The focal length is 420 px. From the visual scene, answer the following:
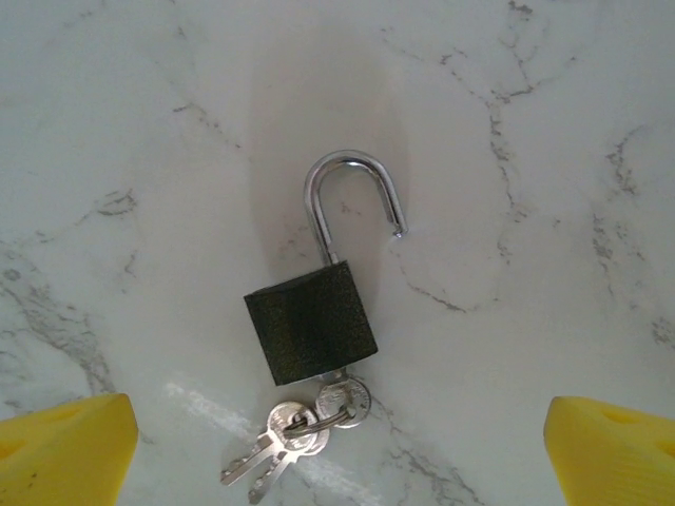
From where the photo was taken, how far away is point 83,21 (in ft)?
0.420

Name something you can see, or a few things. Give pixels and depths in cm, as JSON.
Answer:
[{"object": "black padlock", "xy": [313, 323], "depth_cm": 11.6}]

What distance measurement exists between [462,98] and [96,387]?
14.7 centimetres

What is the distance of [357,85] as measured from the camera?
0.122 m

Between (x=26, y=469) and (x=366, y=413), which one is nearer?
(x=26, y=469)

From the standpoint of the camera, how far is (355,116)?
12.3 cm

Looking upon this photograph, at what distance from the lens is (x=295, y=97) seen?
0.124m

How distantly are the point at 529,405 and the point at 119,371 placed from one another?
0.130m

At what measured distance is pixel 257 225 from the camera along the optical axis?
0.419 feet

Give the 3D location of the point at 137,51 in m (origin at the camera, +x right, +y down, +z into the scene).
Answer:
(-0.062, -0.064, 0.127)

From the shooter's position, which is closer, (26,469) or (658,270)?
(26,469)

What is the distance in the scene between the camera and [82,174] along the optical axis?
0.132m

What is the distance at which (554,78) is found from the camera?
0.117 metres

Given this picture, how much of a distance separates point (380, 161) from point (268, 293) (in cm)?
5.0

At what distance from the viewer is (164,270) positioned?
0.431 ft

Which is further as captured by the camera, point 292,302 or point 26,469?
point 292,302

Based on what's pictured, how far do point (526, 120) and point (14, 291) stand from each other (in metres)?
0.171

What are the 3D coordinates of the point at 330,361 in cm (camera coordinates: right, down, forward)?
(-0.2, 2.9, 11.6)
